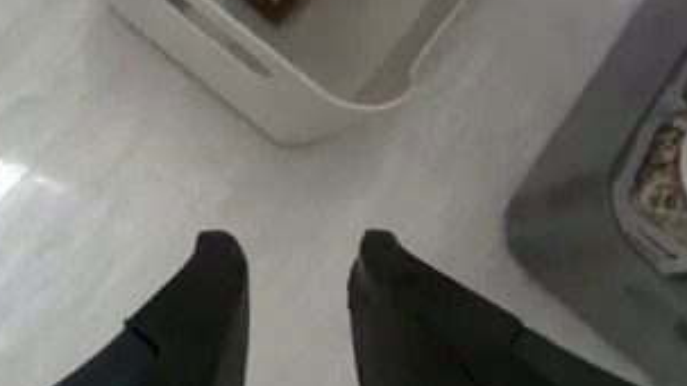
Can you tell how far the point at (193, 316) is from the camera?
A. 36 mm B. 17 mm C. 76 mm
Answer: C.
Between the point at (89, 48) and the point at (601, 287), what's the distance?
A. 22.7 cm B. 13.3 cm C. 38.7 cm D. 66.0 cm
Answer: A.
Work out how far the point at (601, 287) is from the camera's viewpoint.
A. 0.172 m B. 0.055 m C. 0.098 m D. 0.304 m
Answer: D.
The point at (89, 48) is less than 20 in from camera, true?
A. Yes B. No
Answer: A.
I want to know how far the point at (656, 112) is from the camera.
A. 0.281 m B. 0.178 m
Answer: A.
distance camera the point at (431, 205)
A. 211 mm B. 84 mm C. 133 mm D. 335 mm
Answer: D.
